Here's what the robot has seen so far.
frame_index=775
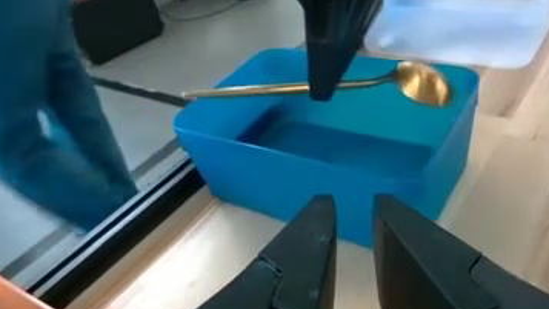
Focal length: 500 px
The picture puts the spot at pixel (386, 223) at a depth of 9 cm.
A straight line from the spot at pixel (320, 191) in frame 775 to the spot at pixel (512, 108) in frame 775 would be 20 cm long.
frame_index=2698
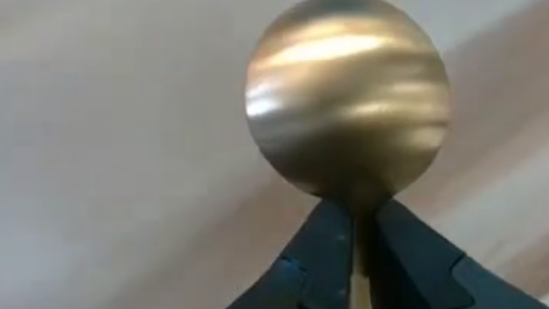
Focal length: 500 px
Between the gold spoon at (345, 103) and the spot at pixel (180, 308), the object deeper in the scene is the spot at pixel (180, 308).
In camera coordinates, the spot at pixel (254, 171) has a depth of 15 cm.
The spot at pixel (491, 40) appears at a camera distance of 15 cm.
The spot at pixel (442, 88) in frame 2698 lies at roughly 10 cm from the camera.
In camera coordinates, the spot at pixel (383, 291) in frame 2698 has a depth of 8 cm.
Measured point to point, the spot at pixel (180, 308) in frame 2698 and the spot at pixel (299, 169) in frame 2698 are 7 cm apart.
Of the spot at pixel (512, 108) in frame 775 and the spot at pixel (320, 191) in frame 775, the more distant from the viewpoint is the spot at pixel (512, 108) in frame 775.
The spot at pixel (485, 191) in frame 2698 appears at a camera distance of 16 cm.
